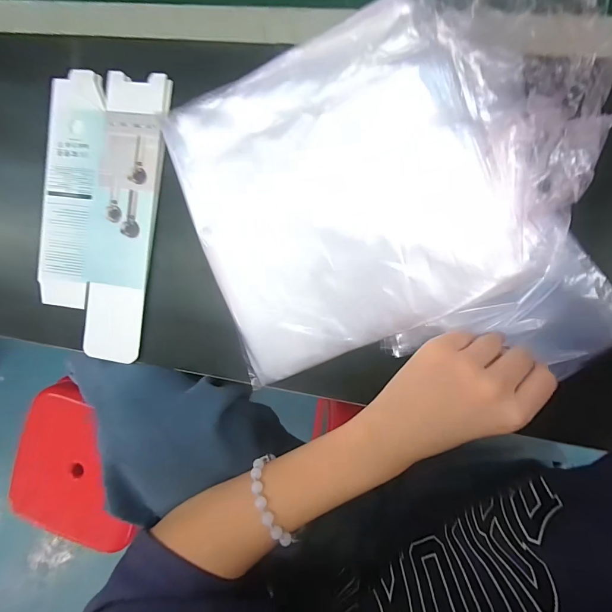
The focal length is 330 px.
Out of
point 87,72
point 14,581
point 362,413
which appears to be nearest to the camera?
point 362,413

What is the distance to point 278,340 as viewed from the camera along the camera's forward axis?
0.295 metres

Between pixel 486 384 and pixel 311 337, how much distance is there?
14.1 centimetres

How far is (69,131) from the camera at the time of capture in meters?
0.320

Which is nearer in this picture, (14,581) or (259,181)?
(259,181)

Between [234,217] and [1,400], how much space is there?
4.480 ft

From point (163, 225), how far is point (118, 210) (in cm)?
4.3

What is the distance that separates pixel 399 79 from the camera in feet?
0.815

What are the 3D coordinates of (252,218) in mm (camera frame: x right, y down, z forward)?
(-46, -75, 285)

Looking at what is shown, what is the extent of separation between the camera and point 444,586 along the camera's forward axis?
0.277 metres

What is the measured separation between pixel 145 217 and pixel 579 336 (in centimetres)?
39.4

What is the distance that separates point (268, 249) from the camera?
0.927 feet

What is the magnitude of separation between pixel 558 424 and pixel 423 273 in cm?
16.9

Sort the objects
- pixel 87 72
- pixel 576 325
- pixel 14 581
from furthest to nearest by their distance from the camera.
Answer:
pixel 14 581 → pixel 87 72 → pixel 576 325

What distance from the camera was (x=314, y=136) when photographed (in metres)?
0.264

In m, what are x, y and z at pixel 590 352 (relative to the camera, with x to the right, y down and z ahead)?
(0.232, 0.038, 0.270)

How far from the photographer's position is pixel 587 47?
24.7cm

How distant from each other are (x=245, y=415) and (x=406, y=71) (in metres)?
0.318

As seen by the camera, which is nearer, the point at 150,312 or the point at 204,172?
the point at 204,172

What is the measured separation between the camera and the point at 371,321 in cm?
28.3

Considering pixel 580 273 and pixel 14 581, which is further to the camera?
pixel 14 581

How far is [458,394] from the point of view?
21.0 centimetres

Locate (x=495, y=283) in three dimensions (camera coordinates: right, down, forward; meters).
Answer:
(0.151, -0.018, 0.263)
